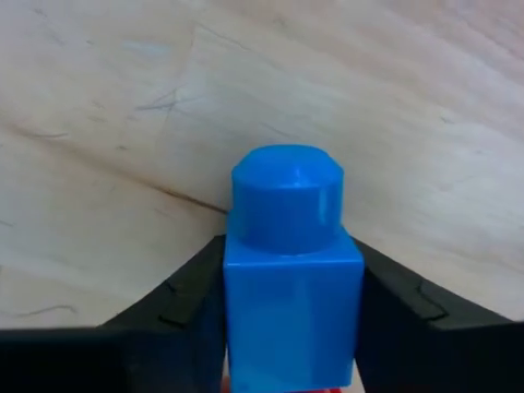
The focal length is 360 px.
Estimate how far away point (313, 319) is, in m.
0.084
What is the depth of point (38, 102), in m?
0.090
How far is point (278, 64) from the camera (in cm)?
9.1
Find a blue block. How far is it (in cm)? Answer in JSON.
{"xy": [293, 258], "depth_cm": 8.2}
